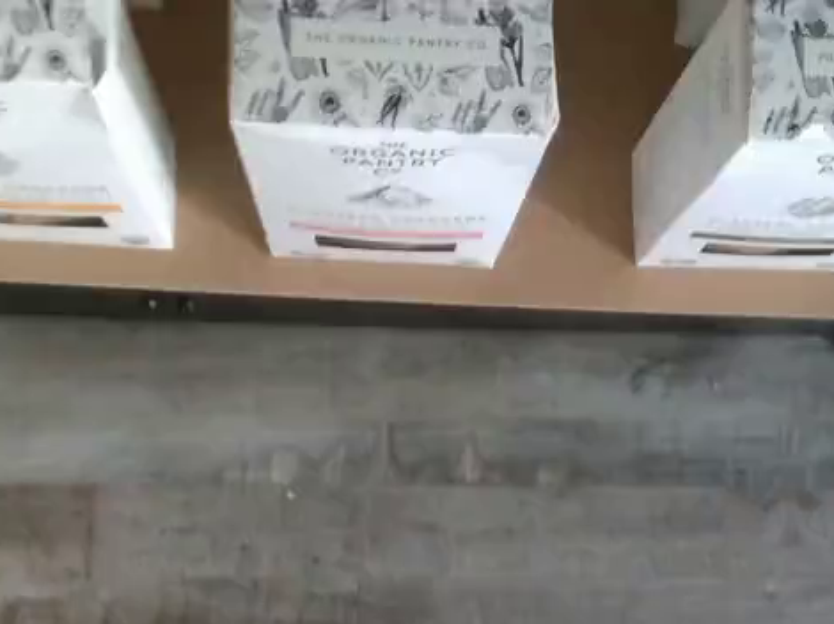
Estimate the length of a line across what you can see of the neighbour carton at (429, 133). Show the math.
True size ≈ 12.0 cm
Edge pixels: (233, 133), (554, 133)
Size in pixels = 554 - 233 = 321 px
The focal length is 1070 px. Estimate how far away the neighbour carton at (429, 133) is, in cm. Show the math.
Distance = focal length · true size / size in pixels = 1070 · 12.0 / 321 = 40.0 cm
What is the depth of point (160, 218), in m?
0.530
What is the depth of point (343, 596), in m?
0.618
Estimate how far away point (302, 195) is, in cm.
46.6
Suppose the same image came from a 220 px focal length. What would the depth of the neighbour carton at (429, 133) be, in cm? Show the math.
Distance = focal length · true size / size in pixels = 220 · 12.0 / 321 = 8.2 cm
